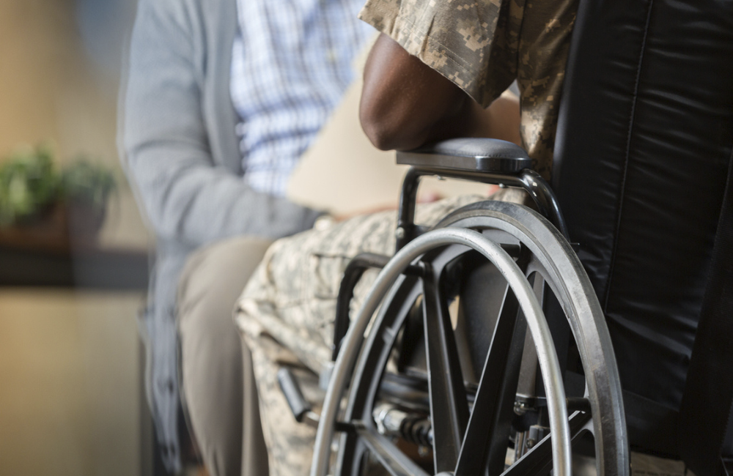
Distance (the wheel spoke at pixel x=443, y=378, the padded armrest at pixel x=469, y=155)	283 mm.
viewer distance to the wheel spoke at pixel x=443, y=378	1035 mm.
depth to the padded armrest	993 mm.
